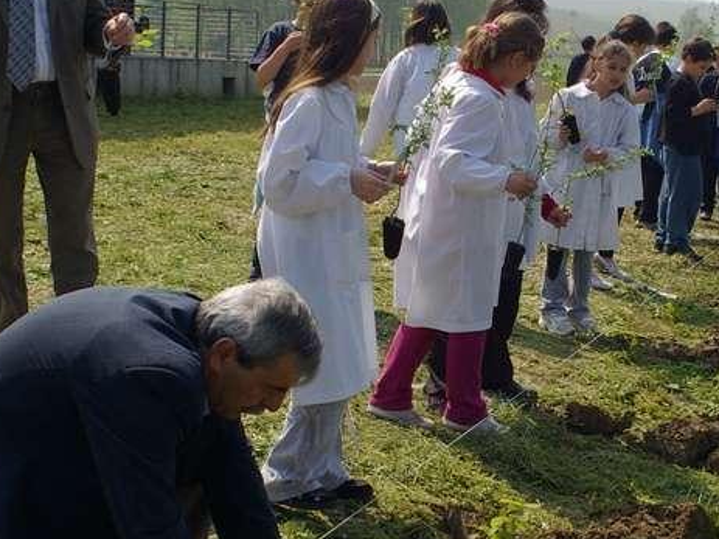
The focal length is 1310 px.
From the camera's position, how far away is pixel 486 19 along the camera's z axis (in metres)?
6.25

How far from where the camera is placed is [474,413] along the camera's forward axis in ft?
19.3

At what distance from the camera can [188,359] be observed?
291 centimetres

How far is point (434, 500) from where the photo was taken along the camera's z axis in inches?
200

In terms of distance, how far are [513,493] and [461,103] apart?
165 centimetres

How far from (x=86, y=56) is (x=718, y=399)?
12.1 ft

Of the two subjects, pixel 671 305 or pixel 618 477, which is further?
pixel 671 305

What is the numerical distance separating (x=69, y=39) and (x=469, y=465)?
247cm

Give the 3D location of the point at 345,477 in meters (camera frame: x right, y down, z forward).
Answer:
(-0.05, 0.78, 4.94)

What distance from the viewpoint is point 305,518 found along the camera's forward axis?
4.76m

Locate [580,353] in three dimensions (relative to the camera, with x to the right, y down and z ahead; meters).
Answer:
(1.33, 0.50, 7.82)

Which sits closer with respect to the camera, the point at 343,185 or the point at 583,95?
the point at 343,185

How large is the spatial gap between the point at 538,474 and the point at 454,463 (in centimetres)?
36

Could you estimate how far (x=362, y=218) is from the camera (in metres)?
4.91

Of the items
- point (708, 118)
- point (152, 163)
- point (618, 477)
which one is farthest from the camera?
point (152, 163)

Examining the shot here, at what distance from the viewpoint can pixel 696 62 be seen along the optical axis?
37.7 ft

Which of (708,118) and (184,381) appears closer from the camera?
(184,381)

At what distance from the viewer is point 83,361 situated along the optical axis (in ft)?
9.68

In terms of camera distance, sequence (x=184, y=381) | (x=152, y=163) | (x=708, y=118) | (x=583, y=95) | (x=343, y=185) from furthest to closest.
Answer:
(x=152, y=163) > (x=708, y=118) > (x=583, y=95) > (x=343, y=185) > (x=184, y=381)

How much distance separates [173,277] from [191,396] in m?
5.71

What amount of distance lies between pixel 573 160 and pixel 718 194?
778 centimetres

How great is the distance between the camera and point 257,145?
1743 cm

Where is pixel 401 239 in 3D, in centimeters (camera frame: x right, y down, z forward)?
(19, -13, 587)
